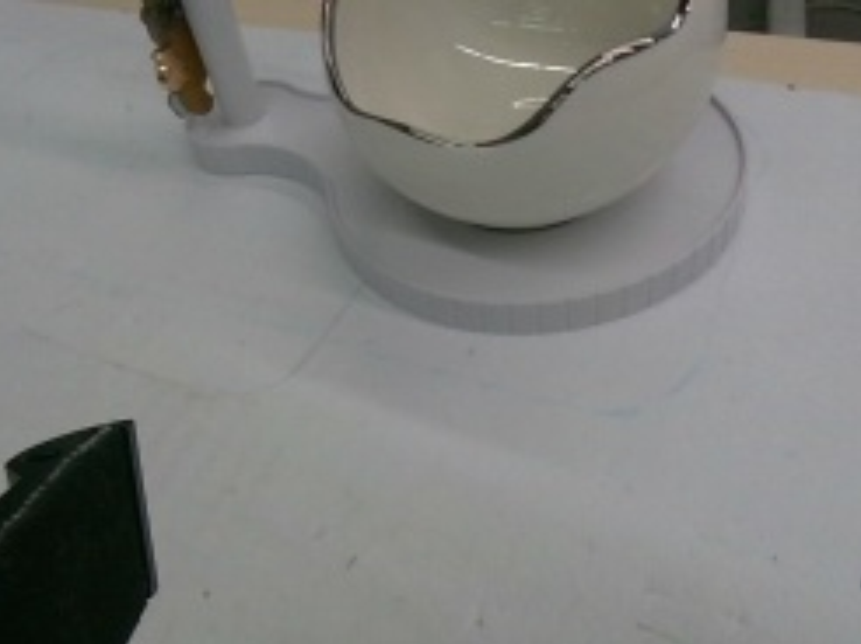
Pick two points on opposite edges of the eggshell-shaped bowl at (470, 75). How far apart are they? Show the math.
Real span ≈ 11.6 cm
Edge pixels: (344, 113), (701, 113)
Span in pixels = 701 − 344 = 357 px
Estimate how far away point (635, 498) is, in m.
0.228
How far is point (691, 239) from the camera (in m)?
0.270
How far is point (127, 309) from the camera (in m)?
0.309
